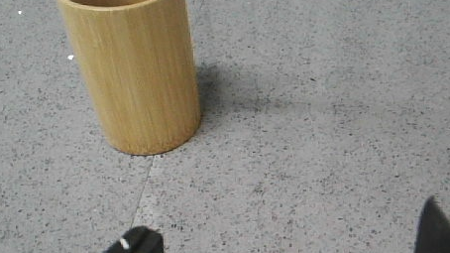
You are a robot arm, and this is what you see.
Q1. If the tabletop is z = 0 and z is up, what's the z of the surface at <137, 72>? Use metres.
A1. around 0.082 m

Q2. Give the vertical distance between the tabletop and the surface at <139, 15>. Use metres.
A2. around 0.124 m

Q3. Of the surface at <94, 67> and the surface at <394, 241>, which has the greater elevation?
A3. the surface at <94, 67>

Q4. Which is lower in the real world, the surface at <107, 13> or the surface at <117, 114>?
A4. the surface at <117, 114>

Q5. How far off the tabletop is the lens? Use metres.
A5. around 0.286 m

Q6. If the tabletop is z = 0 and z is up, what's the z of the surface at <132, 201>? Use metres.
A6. around 0.000 m

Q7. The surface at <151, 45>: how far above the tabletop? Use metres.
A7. around 0.100 m

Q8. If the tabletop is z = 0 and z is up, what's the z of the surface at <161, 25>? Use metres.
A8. around 0.112 m

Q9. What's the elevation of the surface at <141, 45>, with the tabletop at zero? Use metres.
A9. around 0.103 m

